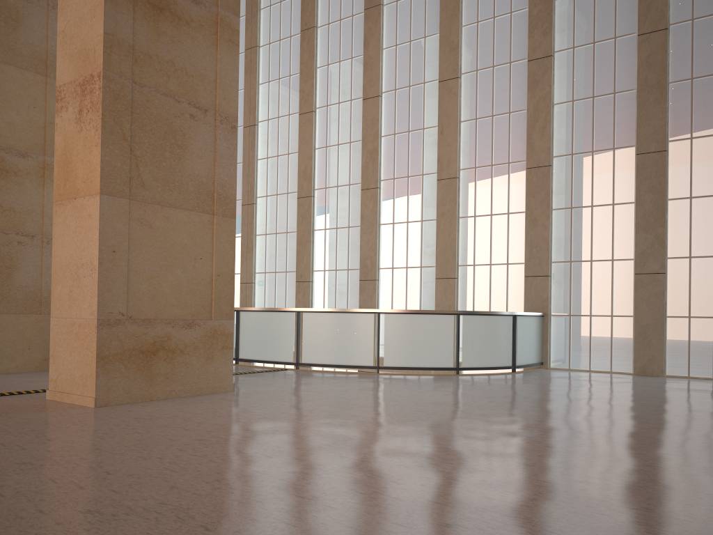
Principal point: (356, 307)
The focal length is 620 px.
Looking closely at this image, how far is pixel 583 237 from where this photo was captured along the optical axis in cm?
1901

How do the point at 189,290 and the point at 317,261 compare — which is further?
the point at 317,261

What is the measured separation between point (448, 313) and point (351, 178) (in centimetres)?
953

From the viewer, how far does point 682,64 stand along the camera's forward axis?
17509 mm

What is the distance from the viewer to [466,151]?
21.4 meters

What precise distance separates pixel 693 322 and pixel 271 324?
11.9 meters

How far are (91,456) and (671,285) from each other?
16232 millimetres

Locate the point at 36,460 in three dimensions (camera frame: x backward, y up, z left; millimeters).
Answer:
(-6490, -1610, 3370)

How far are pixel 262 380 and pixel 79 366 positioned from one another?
16.6 ft

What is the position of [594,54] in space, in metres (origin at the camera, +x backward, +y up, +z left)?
(-18.90, 7.76, -7.32)

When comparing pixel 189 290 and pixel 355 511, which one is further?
pixel 189 290

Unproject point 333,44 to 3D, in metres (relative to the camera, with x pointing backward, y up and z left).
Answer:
(-24.98, 10.69, 0.95)

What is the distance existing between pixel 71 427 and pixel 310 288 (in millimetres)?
17172

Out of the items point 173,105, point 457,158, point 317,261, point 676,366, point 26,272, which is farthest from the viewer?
point 317,261

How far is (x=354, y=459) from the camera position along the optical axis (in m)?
6.81

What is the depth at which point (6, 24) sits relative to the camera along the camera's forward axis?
15275mm

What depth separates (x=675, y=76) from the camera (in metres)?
17.6

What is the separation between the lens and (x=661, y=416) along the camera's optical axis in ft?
33.4

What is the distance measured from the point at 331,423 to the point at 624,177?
1369cm

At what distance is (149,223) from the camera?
10978 millimetres

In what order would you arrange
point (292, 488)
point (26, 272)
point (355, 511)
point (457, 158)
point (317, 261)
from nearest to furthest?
point (355, 511) → point (292, 488) → point (26, 272) → point (457, 158) → point (317, 261)

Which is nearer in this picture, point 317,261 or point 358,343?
point 358,343

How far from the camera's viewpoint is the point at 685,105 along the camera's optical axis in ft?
57.2
